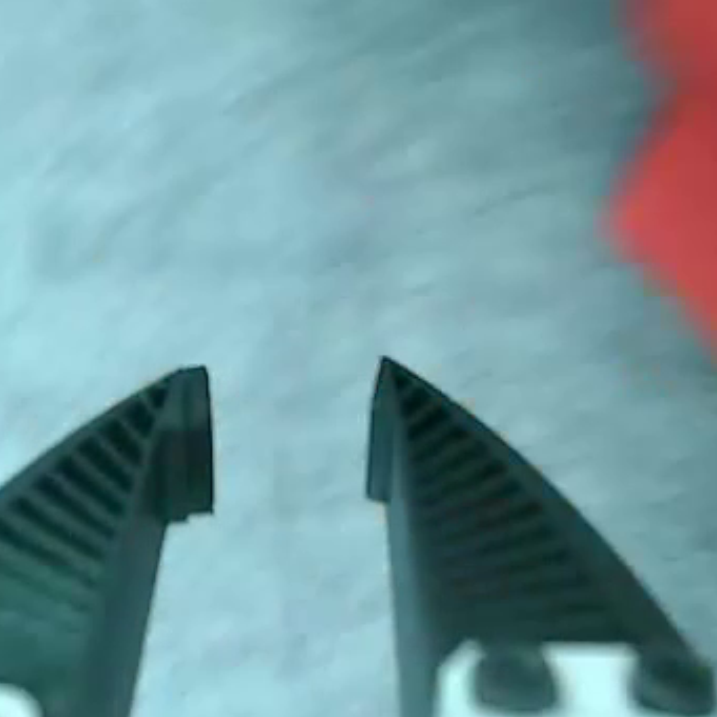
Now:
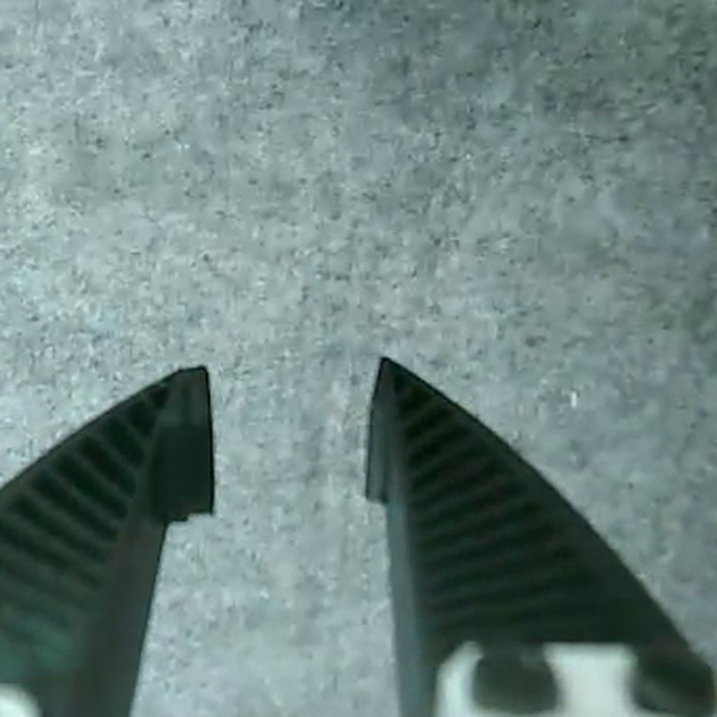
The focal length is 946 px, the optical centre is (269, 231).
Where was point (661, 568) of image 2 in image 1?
hidden
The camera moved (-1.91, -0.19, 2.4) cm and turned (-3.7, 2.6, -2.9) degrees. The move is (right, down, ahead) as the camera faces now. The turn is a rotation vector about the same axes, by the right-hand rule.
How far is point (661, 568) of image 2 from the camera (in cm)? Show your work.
Same point in image 1: hidden, so can't triangulate
Depth by eye ~ 22.2 cm
